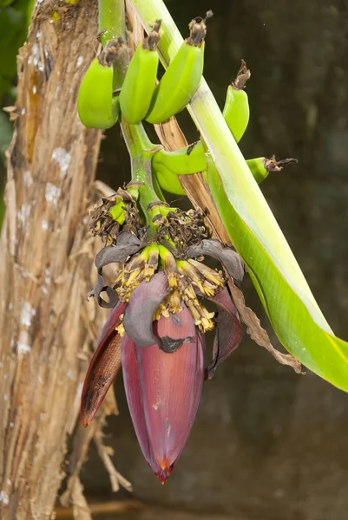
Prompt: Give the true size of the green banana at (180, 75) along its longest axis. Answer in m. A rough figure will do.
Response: 0.13 m.

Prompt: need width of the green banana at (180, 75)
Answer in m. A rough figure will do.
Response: 0.04 m.

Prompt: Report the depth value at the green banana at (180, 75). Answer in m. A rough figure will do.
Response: 0.92 m.

